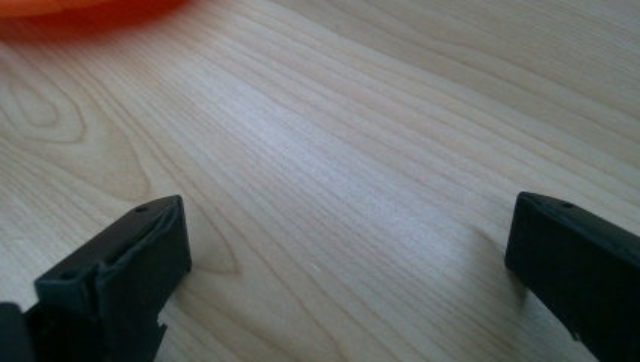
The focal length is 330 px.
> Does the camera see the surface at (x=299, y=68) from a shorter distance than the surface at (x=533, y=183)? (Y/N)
N
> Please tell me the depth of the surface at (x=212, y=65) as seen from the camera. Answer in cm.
Roughly 13.3 centimeters
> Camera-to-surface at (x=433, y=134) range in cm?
Roughly 11.8 centimeters
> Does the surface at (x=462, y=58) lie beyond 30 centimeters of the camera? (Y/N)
N
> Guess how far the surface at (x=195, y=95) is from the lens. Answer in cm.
Roughly 12.6 centimeters
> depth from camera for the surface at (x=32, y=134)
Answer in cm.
Roughly 11.9 centimeters
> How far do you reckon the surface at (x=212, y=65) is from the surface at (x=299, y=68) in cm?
Roughly 3.6 centimeters
